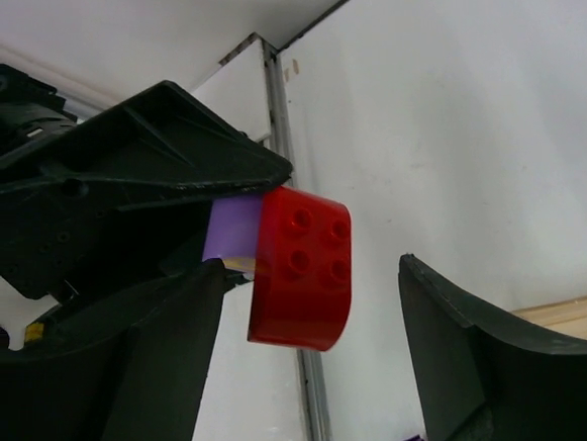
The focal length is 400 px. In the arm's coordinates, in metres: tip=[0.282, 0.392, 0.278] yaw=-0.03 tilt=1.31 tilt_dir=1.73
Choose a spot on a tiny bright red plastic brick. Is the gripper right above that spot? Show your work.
Tiny bright red plastic brick: at (301, 281)
Going straight down, the gripper lands at: (488, 322)
Error right in the image ~ 0.003 m
Error up in the image ~ -0.008 m (as if seen from straight overhead; perspective puts the point's pixel above the landing spot)
Image right, in the arm's axes = (cos(yaw), sin(yaw)) = (cos(-0.03), sin(-0.03)) = (1.000, -0.030)
Image up, in the arm's axes = (-sin(yaw), cos(yaw)) = (0.030, 1.000)
Move = error right * image right + error up * image up = 0.003 * (1.000, -0.030) + (-0.008) * (0.030, 1.000) = (0.003, -0.008) m
Goal = tip + move = (0.282, 0.392) + (0.003, -0.008) = (0.285, 0.384) m
Distance to move = sqrt(0.003**2 + (-0.008)**2) = 0.009 m
Lined up (within 0.02 m)? 0.009 < 0.02, so yes
